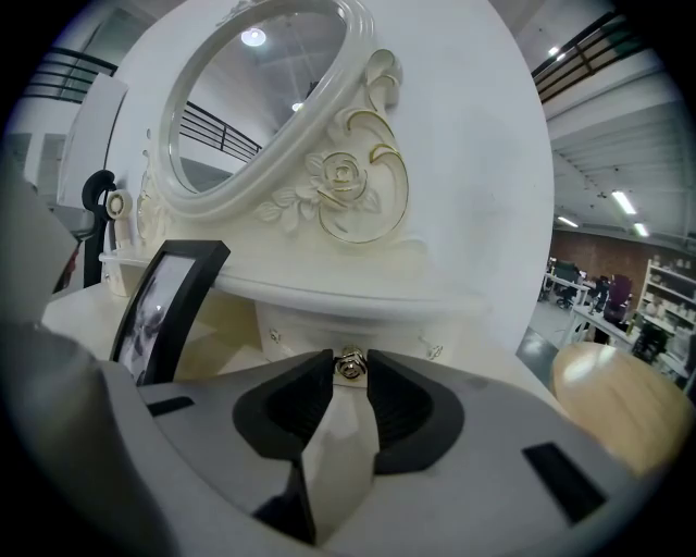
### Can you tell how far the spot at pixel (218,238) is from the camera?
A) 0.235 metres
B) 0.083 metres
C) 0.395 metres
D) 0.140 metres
A) 0.235 metres

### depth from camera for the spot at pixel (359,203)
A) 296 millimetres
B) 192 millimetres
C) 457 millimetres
B) 192 millimetres

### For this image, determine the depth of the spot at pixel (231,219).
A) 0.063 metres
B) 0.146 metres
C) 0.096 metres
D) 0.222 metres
D) 0.222 metres

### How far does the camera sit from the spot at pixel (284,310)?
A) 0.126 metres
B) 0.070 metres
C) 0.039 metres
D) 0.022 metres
A) 0.126 metres

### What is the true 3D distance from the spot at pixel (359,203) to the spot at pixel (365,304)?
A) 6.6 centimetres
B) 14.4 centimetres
B) 14.4 centimetres

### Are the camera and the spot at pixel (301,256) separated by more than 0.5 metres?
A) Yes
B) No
B) No

